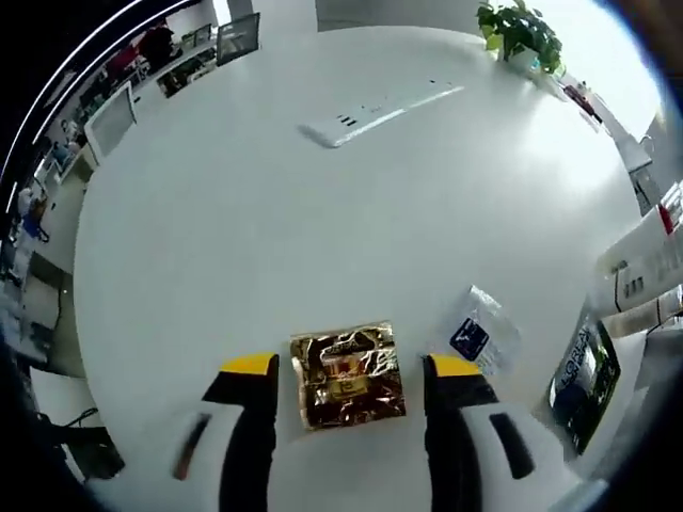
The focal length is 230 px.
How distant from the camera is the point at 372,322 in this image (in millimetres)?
133

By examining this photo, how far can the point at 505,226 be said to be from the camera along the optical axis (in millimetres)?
153

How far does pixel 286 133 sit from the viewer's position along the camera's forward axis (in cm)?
20.8

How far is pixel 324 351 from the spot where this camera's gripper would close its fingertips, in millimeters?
11

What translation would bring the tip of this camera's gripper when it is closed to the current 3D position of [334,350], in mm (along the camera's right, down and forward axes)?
(-4, 5, 1)

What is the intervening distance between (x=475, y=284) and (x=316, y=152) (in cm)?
17.4

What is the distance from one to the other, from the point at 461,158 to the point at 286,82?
288mm

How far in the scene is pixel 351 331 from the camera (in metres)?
0.130

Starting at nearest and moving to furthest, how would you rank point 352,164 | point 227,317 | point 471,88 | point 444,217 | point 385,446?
point 385,446 < point 227,317 < point 444,217 < point 352,164 < point 471,88

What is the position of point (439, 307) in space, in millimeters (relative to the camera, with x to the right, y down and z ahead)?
(60, 33, 133)

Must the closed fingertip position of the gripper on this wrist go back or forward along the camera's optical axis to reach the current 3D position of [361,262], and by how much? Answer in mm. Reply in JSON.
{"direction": "forward", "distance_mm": 24}

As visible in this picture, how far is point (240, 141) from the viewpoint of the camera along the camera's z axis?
21.2 cm

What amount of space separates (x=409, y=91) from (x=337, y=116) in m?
0.125

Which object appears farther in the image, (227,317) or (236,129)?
(236,129)

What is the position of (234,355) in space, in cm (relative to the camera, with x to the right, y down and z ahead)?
(-7.5, 6.7, 12.8)

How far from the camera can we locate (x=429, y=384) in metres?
0.080

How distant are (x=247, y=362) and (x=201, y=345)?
0.230ft

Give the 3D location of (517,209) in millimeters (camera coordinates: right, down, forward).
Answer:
(157, -43, 159)

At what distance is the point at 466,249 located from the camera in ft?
0.484

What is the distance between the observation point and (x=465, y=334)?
125mm

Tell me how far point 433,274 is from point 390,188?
2.99 inches

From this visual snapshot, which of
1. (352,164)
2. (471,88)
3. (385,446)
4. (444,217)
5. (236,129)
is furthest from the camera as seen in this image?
(471,88)

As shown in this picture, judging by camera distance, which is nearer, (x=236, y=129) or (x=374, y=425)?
(x=374, y=425)

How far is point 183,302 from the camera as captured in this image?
144 mm

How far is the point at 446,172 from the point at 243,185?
18.3 cm

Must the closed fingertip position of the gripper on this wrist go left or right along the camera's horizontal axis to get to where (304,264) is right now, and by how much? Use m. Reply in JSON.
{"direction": "left", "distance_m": 0.025}
